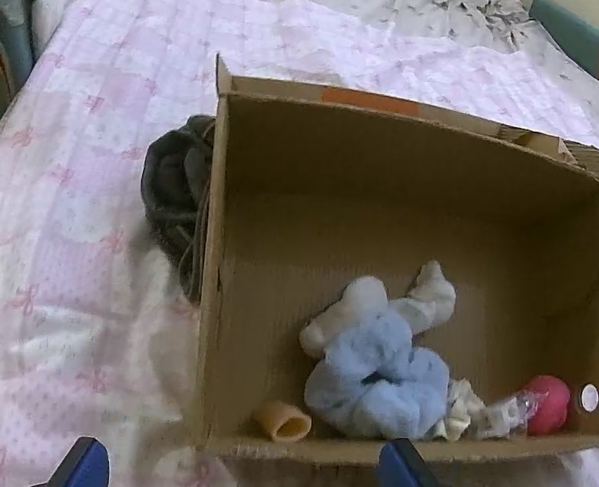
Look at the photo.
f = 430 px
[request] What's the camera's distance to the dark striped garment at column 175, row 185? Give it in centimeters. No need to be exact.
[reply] 33
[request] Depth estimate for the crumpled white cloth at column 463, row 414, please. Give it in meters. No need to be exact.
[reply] 0.24
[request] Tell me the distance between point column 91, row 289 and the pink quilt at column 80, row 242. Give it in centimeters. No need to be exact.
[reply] 5
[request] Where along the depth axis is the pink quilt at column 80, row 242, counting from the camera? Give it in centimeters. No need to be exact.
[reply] 32
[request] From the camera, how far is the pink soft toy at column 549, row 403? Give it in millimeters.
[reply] 256
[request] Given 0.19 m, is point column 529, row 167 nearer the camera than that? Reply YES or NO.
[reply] NO
